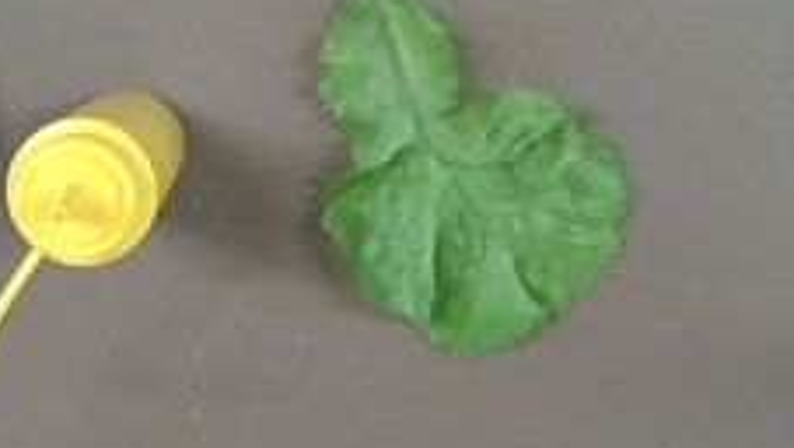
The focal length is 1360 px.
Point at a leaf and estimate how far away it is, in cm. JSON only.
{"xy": [477, 208], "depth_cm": 56.1}
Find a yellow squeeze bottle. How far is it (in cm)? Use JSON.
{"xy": [89, 173], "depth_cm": 41.8}
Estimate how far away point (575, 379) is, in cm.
58.1
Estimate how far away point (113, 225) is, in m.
0.422
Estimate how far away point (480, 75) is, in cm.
56.1
